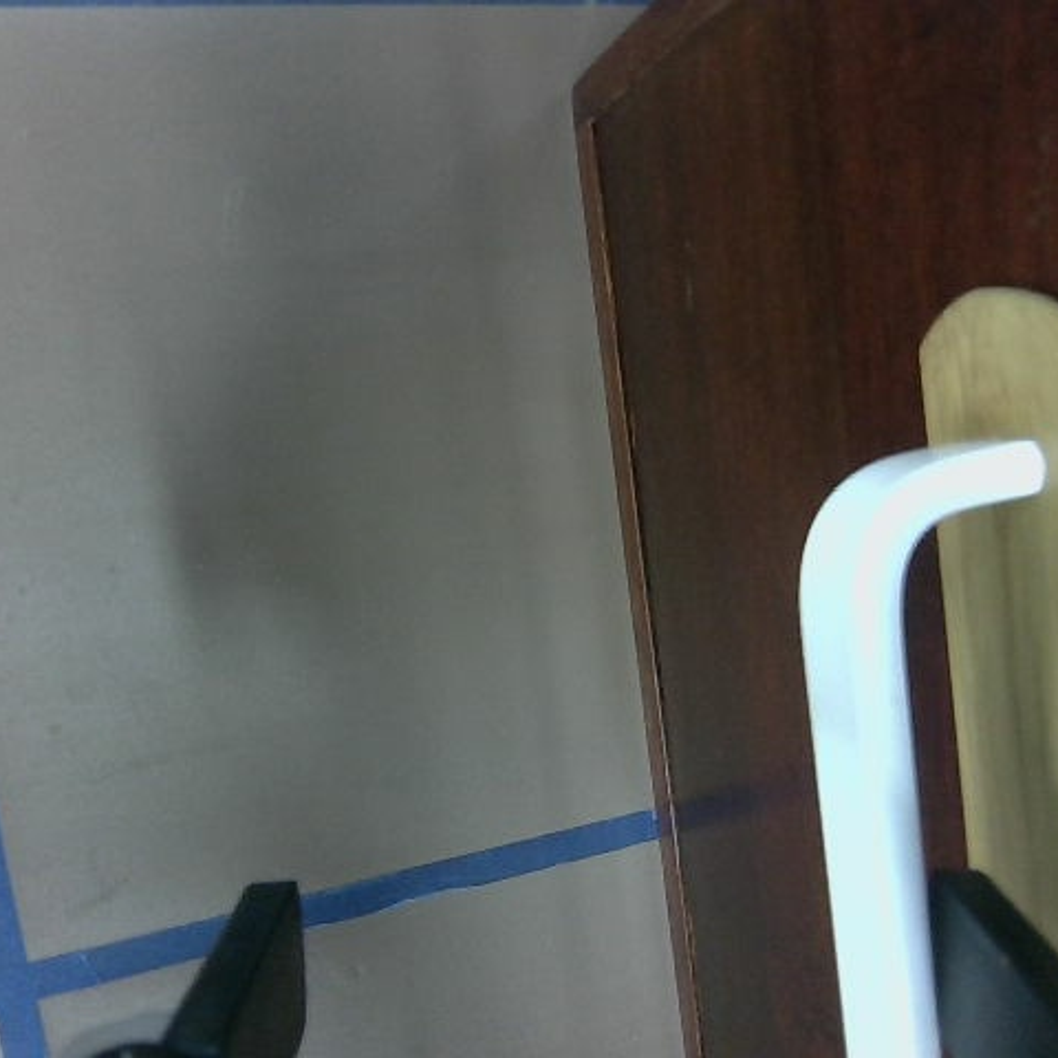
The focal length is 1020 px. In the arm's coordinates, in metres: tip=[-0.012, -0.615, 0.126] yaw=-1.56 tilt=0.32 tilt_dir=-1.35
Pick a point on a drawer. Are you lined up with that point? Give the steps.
Drawer: pixel (763, 331)
Where the gripper would land: (432, 723)
Error right in the picture ≈ 0.050 m
Error up in the picture ≈ 0.094 m
Picture right, in the arm's axes = (cos(yaw), sin(yaw)) = (cos(-1.56), sin(-1.56)) = (0.011, -1.000)
Picture up, in the arm's axes = (-sin(yaw), cos(yaw)) = (1.000, 0.011)
Move = error right × picture right + error up × picture up = 0.050 × (0.011, -1.000) + 0.094 × (1.000, 0.011) = (0.095, -0.049) m
Target = tip + move = (-0.012, -0.615) + (0.095, -0.049) = (0.083, -0.664) m
Length of the move = √(0.095² + (-0.049)²) = 0.107 m
Lined up (within 0.02 m)? 0.107 ≥ 0.02, so no
